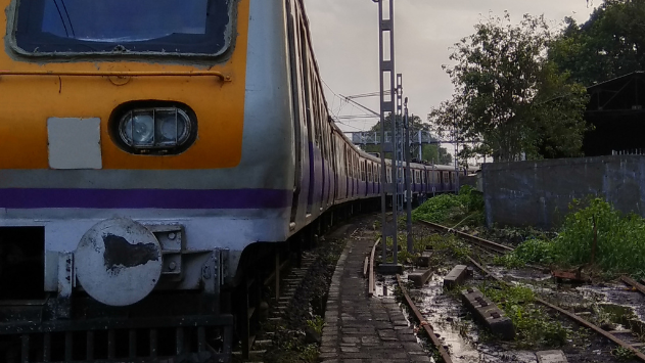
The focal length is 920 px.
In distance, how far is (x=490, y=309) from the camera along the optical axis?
8.76 meters

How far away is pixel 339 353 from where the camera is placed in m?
7.02

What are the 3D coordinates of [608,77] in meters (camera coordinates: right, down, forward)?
(15.37, -5.64, 50.78)

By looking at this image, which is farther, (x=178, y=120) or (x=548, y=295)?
(x=548, y=295)

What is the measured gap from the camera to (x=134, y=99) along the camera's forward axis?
3951mm

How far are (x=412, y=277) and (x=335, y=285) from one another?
4.18 feet

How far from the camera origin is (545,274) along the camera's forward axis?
42.8 feet

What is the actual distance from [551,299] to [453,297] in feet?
3.70

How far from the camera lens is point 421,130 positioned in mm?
43119

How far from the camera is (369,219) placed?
32.2 m

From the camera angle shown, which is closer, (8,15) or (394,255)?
(8,15)

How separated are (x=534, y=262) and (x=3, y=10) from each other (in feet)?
37.0

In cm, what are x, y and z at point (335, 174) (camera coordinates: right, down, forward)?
(17, -9, 1198)

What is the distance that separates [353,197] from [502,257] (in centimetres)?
418

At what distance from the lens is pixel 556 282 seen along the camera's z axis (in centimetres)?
1203

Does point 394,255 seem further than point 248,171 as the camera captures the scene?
Yes

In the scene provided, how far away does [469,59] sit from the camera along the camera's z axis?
2961 centimetres

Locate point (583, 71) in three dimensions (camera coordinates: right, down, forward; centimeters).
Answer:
(1400, -596, 5068)

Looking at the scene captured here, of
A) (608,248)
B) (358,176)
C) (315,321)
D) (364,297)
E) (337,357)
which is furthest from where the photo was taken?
(358,176)

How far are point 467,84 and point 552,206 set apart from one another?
11918 mm

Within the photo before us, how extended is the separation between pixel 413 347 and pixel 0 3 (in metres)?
4.36

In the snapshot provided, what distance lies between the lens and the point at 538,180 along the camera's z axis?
18.6 m

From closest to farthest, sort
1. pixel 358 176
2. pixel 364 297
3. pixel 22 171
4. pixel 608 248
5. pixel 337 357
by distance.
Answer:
pixel 22 171 → pixel 337 357 → pixel 364 297 → pixel 608 248 → pixel 358 176
